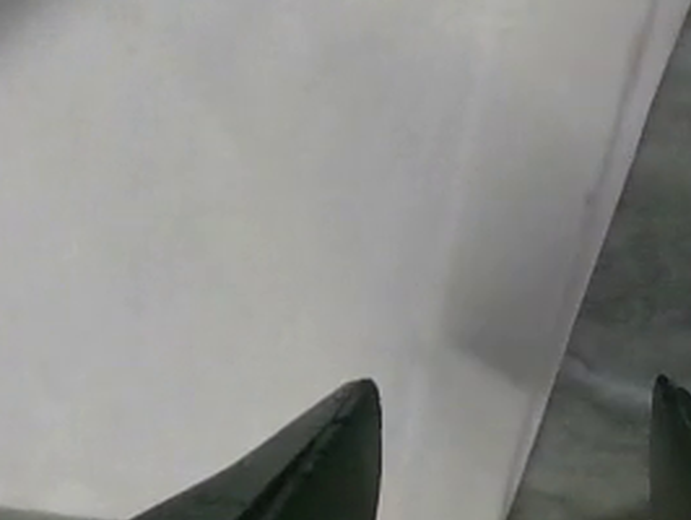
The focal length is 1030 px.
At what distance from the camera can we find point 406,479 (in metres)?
0.196

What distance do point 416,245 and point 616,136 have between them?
0.036 m

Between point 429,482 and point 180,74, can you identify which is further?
point 429,482

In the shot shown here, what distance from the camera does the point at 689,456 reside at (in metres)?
0.107

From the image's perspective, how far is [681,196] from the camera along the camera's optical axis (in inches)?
5.94

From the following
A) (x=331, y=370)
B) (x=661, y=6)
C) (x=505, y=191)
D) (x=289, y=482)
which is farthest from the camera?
(x=331, y=370)

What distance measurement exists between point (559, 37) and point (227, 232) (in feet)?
0.196

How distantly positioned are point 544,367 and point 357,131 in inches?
2.16

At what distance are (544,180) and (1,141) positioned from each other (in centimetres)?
7.9

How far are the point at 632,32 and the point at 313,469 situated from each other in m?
0.072

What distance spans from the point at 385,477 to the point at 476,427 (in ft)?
0.072

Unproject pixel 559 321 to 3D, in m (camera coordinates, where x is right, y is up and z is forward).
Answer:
(0.036, -0.010, 0.168)

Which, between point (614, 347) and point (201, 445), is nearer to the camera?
point (614, 347)

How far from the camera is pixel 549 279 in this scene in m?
0.163

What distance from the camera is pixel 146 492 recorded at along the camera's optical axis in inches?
8.04

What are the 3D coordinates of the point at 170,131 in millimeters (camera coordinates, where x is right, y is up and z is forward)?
(-24, 18, 154)

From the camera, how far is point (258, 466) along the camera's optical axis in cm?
11.2

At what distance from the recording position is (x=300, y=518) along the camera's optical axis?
106 millimetres

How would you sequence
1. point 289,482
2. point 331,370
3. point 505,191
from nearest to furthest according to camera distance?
point 289,482 → point 505,191 → point 331,370

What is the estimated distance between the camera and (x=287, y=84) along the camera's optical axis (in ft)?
0.484

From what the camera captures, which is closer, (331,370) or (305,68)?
(305,68)

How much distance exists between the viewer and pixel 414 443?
189 mm

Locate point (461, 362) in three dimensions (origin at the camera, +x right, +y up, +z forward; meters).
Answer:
(0.020, -0.018, 0.176)
